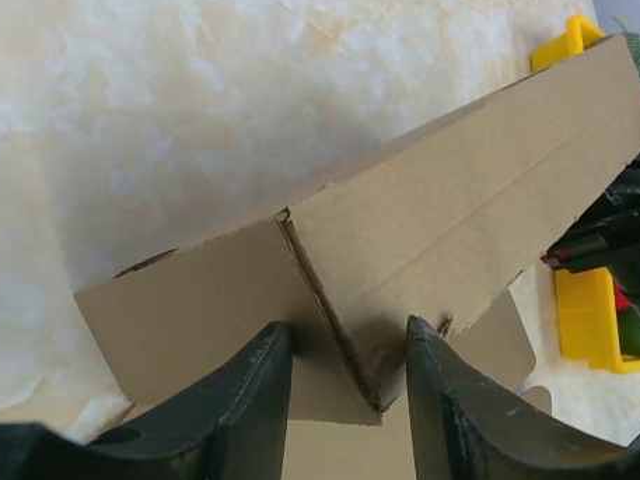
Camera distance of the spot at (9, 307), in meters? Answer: 0.251 m
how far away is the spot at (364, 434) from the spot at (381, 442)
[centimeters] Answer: 1.7 cm
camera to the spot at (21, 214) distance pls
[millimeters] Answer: 262 mm
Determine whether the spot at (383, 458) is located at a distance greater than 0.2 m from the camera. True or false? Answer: true
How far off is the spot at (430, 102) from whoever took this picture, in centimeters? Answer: 48.0 cm
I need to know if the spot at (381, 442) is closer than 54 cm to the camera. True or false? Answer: true
